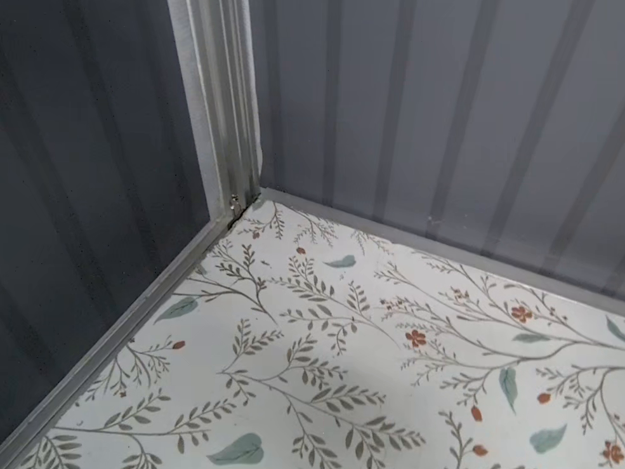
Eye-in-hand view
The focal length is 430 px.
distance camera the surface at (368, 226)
0.414 metres.
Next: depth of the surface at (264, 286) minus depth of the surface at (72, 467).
0.099 metres.
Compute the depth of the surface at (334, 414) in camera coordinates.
0.266 metres.
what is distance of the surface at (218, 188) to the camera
0.456 metres.
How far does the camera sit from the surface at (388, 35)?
0.335 metres.
